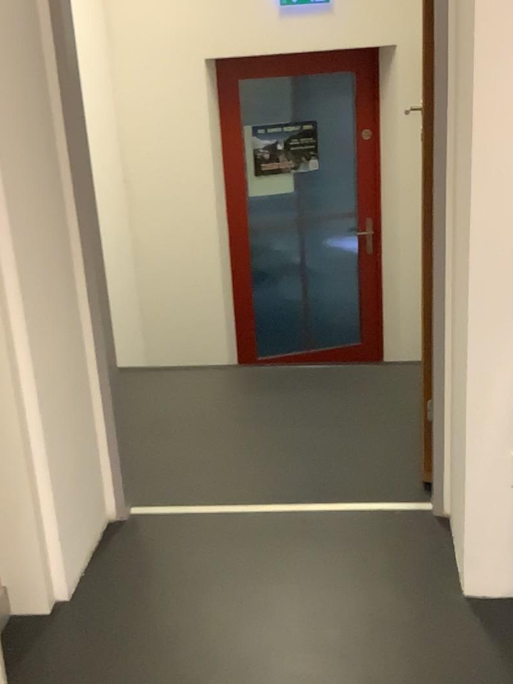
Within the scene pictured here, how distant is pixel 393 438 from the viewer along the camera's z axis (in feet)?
11.4

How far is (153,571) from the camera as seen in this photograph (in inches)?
108

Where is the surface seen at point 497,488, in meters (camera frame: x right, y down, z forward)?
(0.58, 0.35, 2.48)

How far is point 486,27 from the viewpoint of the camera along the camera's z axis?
2.13 meters

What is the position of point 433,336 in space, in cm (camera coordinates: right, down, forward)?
(46, -1, 269)

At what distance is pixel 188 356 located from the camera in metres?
4.99

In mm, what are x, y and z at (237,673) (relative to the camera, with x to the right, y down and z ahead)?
(-44, 741, 2291)

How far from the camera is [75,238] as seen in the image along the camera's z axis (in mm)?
2745

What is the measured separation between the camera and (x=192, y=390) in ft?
13.3

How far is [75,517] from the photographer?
2787mm

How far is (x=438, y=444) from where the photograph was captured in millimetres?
2731

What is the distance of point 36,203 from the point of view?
2500mm

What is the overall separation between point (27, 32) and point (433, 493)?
157cm

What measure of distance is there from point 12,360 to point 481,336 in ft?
3.56
